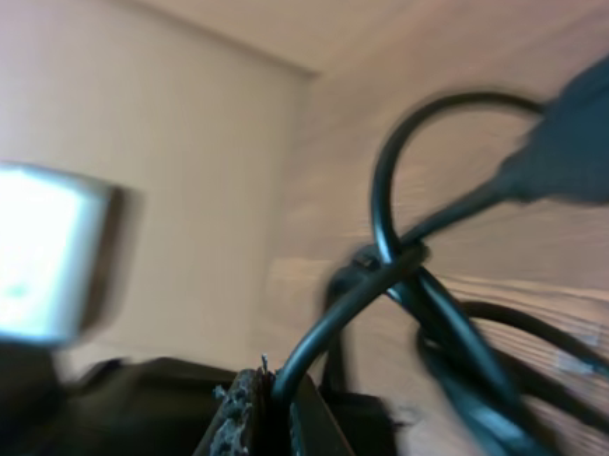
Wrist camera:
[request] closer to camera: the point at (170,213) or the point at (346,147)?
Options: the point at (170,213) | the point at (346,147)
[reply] the point at (346,147)
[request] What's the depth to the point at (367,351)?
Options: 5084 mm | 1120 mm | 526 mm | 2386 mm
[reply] 526 mm
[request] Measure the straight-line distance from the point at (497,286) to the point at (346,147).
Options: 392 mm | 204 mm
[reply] 392 mm
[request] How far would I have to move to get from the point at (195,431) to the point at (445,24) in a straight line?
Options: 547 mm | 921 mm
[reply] 547 mm
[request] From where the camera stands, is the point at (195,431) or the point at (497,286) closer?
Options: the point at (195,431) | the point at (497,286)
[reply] the point at (195,431)
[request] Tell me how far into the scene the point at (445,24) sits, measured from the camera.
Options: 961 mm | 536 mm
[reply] 536 mm
